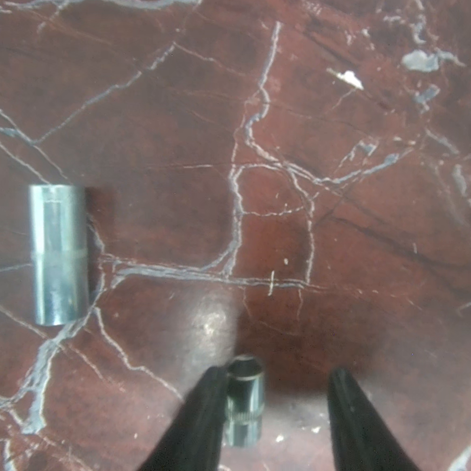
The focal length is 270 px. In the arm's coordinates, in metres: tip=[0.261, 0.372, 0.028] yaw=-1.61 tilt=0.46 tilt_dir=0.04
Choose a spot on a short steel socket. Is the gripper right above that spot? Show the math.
Short steel socket: pixel (244, 406)
Spot straight below the gripper: (278, 358)
Error right in the picture ≈ -0.012 m
Error up in the picture ≈ -0.014 m
Picture right, in the arm's axes = (cos(yaw), sin(yaw)) = (cos(-1.61), sin(-1.61)) = (-0.039, -0.999)
Picture up, in the arm's axes = (-sin(yaw), cos(yaw)) = (0.999, -0.039)
Move = error right * picture right + error up * picture up = -0.012 * (-0.039, -0.999) + (-0.014) * (0.999, -0.039) = (-0.014, 0.013) m
Goal = tip + move = (0.261, 0.372) + (-0.014, 0.013) = (0.247, 0.385) m
Distance to move = sqrt((-0.014)^2 + 0.013^2) = 0.019 m
Lined up (within 0.02 m)? 0.019 < 0.02, so yes
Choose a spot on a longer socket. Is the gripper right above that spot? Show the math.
Longer socket: pixel (58, 254)
Spot straight below the gripper: (278, 358)
Error right in the picture ≈ -0.080 m
Error up in the picture ≈ 0.040 m
Picture right, in the arm's axes = (cos(yaw), sin(yaw)) = (cos(-1.61), sin(-1.61)) = (-0.039, -0.999)
Picture up, in the arm's axes = (-sin(yaw), cos(yaw)) = (0.999, -0.039)
Move = error right * picture right + error up * picture up = -0.080 * (-0.039, -0.999) + 0.040 * (0.999, -0.039) = (0.043, 0.078) m
Goal = tip + move = (0.261, 0.372) + (0.043, 0.078) = (0.304, 0.450) m
Distance to move = sqrt(0.043^2 + 0.078^2) = 0.089 m
Lined up (within 0.02 m)? 0.089 >= 0.02, so no
